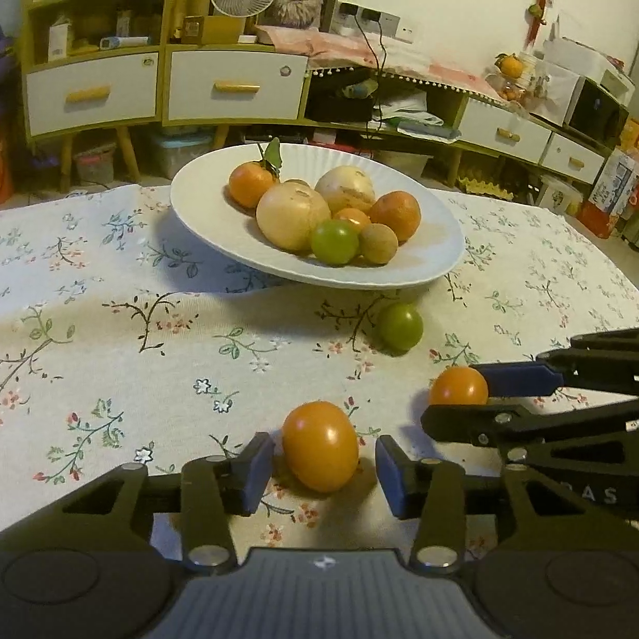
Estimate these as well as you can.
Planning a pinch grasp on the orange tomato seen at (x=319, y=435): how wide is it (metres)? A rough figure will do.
0.03 metres
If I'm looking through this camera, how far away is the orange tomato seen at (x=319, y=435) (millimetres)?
143 millimetres
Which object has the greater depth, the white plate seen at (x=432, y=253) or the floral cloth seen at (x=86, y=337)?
The white plate
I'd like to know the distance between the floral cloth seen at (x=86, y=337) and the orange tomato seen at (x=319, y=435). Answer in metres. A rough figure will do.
0.14 metres
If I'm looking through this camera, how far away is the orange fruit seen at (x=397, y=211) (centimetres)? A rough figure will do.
25 centimetres
